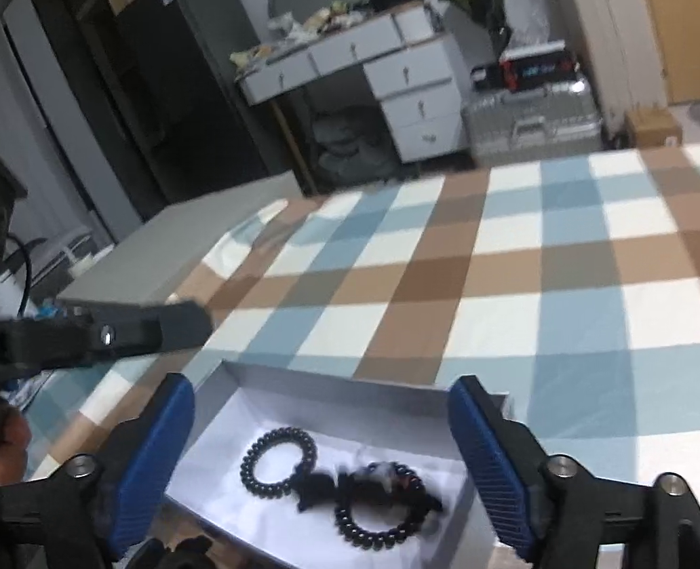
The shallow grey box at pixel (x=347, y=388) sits 20.8 cm from the camera.
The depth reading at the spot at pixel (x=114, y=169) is 250.0 cm.
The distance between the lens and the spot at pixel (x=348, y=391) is 20.9 cm.
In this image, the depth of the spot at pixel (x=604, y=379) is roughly 20.7 cm.
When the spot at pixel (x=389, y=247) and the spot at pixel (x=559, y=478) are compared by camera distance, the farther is the spot at pixel (x=389, y=247).
